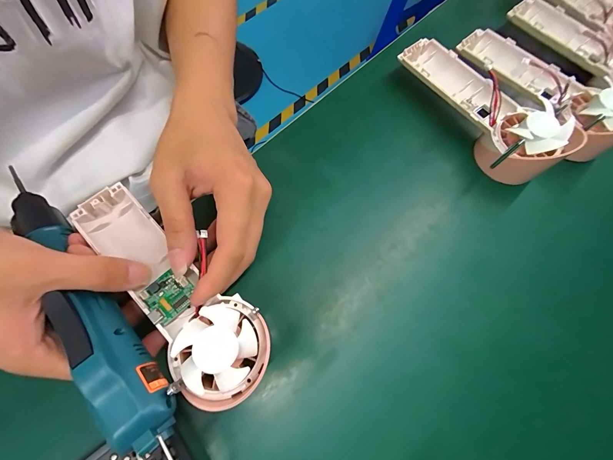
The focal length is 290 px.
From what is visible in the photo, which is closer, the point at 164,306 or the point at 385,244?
the point at 164,306

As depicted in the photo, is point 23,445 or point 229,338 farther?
point 23,445

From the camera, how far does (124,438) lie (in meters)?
0.149

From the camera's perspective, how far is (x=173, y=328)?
0.199 m

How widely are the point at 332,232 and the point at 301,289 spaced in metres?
0.058

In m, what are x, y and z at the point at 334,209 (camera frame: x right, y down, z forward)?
(0.026, -0.019, 0.266)

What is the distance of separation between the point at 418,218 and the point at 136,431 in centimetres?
24.5

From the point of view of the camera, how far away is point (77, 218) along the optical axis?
20.7 cm

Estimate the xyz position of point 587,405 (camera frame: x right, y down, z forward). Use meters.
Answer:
(0.311, 0.194, 0.320)

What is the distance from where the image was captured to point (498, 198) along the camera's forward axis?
274 millimetres

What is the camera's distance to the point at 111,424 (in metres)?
0.148

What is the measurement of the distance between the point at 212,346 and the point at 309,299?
8.7cm

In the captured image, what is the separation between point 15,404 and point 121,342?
12.1cm

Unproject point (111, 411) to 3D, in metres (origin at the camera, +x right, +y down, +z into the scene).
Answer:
(-0.101, 0.094, 0.150)

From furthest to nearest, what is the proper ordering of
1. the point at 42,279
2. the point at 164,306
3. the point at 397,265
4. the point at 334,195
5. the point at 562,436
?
the point at 562,436 > the point at 334,195 > the point at 397,265 > the point at 164,306 > the point at 42,279

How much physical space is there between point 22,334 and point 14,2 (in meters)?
0.195

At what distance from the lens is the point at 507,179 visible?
0.892 ft

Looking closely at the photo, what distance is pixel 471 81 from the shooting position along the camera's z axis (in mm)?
279

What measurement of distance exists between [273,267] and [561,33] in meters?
0.392

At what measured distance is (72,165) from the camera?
29.8cm

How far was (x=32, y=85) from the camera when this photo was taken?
23.4 cm

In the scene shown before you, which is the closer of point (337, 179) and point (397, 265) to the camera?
point (397, 265)

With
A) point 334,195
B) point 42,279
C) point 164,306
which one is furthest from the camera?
point 334,195
